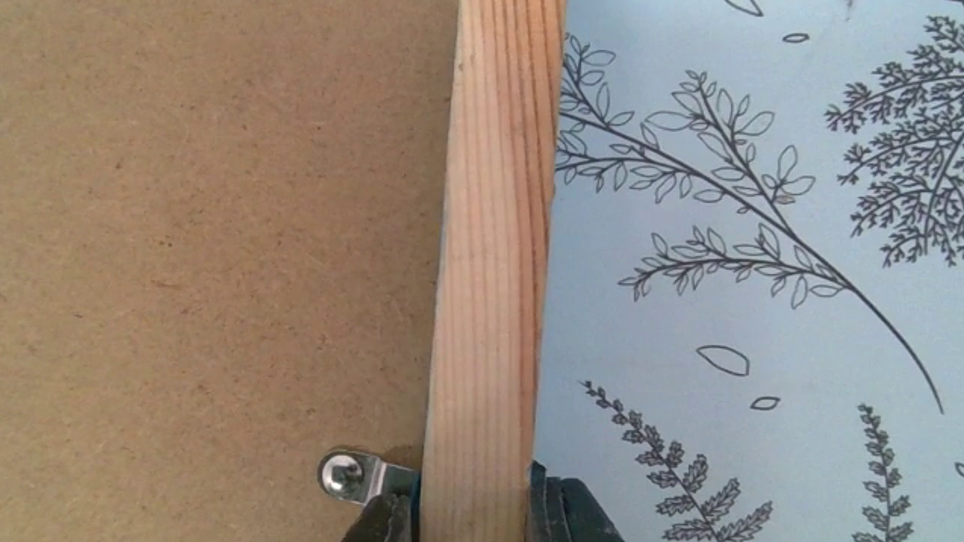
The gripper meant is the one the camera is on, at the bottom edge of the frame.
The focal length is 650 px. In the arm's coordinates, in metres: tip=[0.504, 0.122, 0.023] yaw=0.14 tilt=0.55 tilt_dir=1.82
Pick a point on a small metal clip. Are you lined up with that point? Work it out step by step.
Small metal clip: at (357, 477)
Going straight down, the gripper lands at: (460, 532)
Offset right in the image ≈ -0.018 m
Offset up in the image ≈ 0.007 m
Image right, in the arm's axes = (cos(yaw), sin(yaw)) = (cos(0.14), sin(0.14)) = (0.990, 0.140)
Image up, in the arm's axes = (-sin(yaw), cos(yaw)) = (-0.140, 0.990)
Move = offset right × image right + offset up × image up = -0.018 × (0.990, 0.140) + 0.007 × (-0.140, 0.990) = (-0.019, 0.004) m
Goal = tip + move = (0.504, 0.122) + (-0.019, 0.004) = (0.485, 0.126) m
Length of the move = √((-0.019)² + 0.004²) = 0.019 m
Lined up (within 0.02 m)? 0.019 < 0.02, so yes
